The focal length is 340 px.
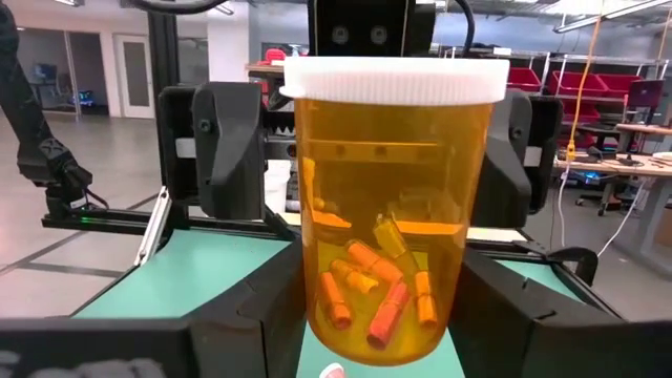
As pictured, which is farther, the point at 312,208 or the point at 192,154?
the point at 192,154

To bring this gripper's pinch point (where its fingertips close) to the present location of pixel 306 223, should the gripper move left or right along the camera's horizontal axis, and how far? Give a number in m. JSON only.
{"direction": "left", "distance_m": 0.018}

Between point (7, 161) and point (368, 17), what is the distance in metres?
5.580

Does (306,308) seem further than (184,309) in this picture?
No

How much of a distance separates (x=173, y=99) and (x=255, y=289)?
0.420 feet

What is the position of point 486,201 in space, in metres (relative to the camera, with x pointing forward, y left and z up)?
(0.096, -0.042, -0.003)

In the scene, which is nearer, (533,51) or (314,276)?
(314,276)

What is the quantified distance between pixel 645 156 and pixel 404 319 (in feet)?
11.228

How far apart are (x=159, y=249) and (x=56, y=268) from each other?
2053mm

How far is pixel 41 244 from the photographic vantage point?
2342 mm

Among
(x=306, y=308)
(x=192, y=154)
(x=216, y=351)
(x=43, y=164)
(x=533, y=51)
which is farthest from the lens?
(x=533, y=51)

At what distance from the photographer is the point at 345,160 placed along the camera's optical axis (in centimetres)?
7.0

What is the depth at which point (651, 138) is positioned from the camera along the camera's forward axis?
304.9cm

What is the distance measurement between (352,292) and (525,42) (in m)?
5.582

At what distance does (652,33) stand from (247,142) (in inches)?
243.98

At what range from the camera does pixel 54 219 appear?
26.88 inches

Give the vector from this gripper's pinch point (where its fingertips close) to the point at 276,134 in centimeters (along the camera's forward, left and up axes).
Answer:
(5.6, 4.0, 4.6)

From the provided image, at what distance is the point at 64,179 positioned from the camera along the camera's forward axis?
66.6 cm

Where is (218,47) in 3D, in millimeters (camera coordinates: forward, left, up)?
(4812, 1687, 2034)

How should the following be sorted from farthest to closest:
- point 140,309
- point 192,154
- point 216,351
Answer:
point 140,309 → point 192,154 → point 216,351

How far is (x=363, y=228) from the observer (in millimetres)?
75

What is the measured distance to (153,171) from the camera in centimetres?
380.3

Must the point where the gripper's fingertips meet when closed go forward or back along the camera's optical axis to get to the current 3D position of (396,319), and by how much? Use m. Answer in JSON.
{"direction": "back", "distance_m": 0.029}

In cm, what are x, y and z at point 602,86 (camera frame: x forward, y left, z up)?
(372.7, -292.9, 115.3)

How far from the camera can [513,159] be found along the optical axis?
0.095 metres

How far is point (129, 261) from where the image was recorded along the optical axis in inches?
87.18

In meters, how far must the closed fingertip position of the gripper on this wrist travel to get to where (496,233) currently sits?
0.755
